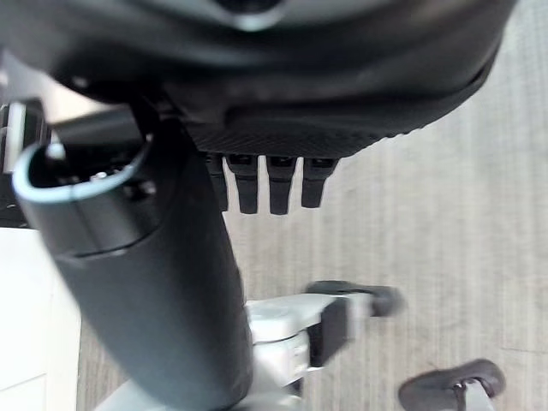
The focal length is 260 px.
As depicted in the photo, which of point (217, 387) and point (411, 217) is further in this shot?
point (411, 217)

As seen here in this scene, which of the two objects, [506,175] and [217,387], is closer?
[217,387]

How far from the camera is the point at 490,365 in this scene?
48.3 cm

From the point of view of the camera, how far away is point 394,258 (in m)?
0.55

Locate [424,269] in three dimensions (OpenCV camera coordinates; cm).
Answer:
(31.0, 11.1, 53.4)

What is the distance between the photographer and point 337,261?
1.923 ft

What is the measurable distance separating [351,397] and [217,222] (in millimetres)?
654

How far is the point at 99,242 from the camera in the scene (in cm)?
4.7

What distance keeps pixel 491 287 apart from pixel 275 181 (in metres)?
0.56

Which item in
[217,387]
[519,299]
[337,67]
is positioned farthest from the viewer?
[519,299]

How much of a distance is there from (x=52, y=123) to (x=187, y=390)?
0.08 meters

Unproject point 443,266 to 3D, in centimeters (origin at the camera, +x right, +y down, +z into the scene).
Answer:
(34.4, 10.4, 52.4)

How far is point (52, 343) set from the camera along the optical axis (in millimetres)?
756

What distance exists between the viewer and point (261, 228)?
25.95 inches

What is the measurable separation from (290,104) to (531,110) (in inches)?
27.15

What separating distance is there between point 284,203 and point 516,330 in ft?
1.90

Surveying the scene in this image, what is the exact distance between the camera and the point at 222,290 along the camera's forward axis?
6.6 cm

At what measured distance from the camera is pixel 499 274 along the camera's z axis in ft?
1.62

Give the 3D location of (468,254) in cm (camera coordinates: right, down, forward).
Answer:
(38.6, 7.8, 51.2)

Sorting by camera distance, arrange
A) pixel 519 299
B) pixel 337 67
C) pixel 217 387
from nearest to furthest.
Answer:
1. pixel 337 67
2. pixel 217 387
3. pixel 519 299

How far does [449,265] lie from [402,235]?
0.341 ft

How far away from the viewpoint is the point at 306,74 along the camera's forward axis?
0.05 meters

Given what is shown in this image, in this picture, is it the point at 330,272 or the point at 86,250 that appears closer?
the point at 86,250
